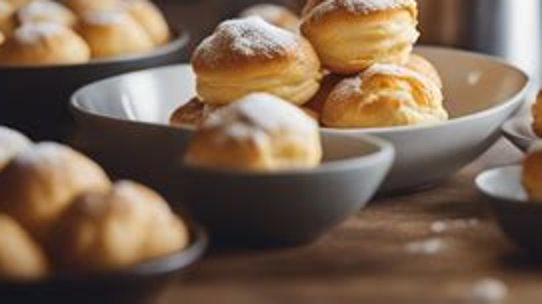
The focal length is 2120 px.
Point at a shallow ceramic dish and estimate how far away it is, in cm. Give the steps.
Location: (417, 147)
Endpoints: (81, 127), (517, 107)
Size in the image = √((517 − 81)² + (127 − 107)²) = 436 px
Actual size ≈ 25.0 cm
Depth = focal length × actual size ÷ size in the image = 2120 × 25.0 ÷ 436 = 121.6 cm
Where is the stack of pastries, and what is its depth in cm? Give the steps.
Location: (325, 61)
Endpoints: (193, 67), (425, 59)
Size in the image = √((425 − 193)² + (67 − 59)²) = 232 px
Actual size ≈ 13.0 cm
Depth = focal length × actual size ÷ size in the image = 2120 × 13.0 ÷ 232 = 118.8 cm
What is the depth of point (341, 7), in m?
1.19
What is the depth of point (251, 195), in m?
1.06
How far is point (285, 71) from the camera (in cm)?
116.0
